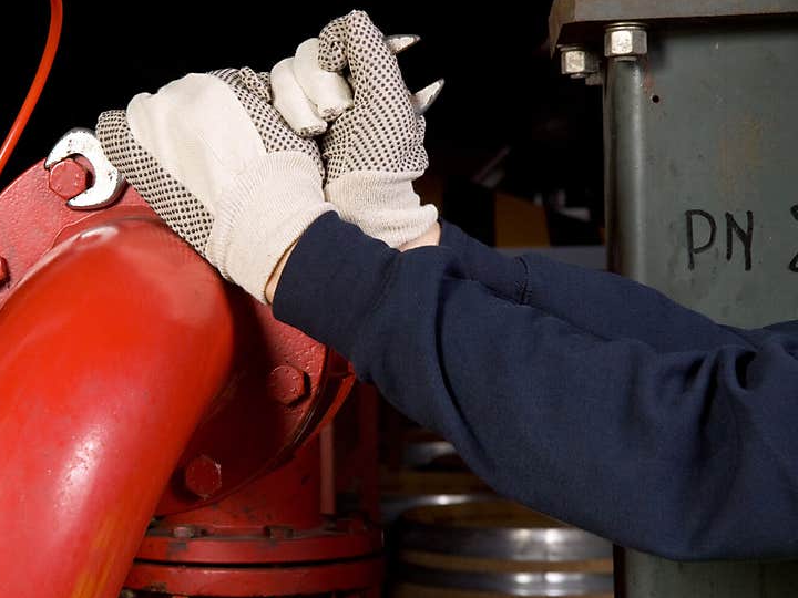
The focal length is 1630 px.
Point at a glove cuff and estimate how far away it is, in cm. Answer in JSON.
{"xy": [264, 217], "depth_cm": 121.7}
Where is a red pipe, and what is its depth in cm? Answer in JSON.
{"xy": [53, 441], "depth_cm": 116.0}
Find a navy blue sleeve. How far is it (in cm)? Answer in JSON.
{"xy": [593, 298], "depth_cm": 140.7}
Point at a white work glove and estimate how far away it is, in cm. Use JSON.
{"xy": [221, 169], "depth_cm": 124.4}
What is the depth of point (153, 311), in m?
1.227
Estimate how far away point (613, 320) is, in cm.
139.4
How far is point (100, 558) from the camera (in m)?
1.158
